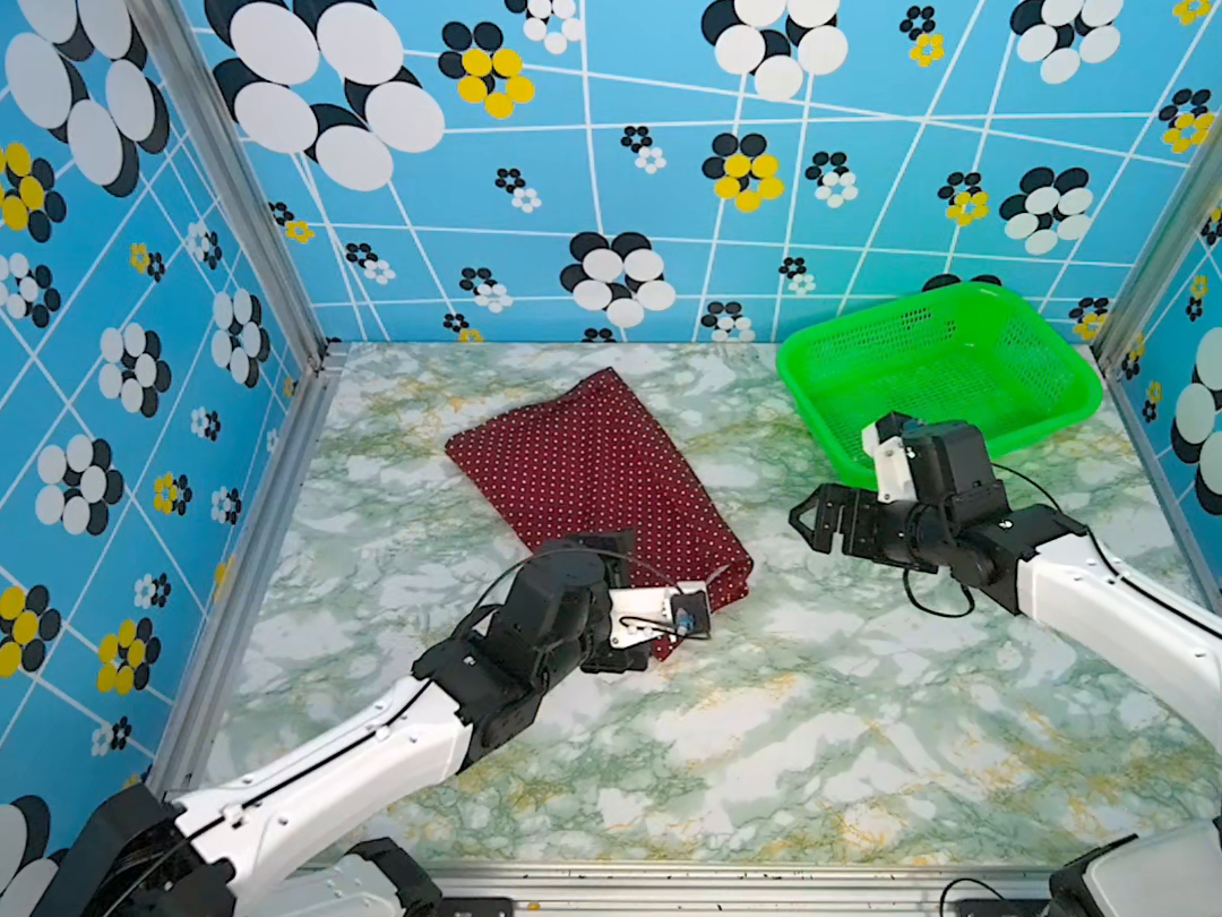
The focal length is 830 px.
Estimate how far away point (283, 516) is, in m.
1.07
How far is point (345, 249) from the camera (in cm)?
114.0
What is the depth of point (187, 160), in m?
0.96
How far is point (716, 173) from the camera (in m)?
1.05
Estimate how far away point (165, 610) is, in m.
0.92
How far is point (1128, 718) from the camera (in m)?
0.88
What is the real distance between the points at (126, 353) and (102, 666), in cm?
31.3
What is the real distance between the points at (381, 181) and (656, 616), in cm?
69.1
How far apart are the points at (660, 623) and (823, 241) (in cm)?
64.0
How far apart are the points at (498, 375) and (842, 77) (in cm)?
60.7
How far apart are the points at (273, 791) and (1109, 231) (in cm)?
113.1
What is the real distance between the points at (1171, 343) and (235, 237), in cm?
124.8
